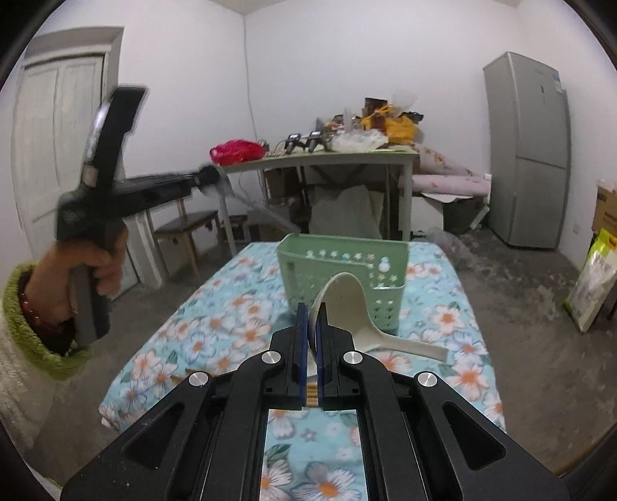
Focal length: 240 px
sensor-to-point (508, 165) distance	132.6 centimetres.
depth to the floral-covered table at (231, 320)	38.3 centimetres.
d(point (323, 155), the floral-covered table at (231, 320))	88.1 centimetres.
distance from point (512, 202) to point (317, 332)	202.9 centimetres.
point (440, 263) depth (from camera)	49.0 centimetres.
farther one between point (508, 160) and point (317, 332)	Point (508, 160).
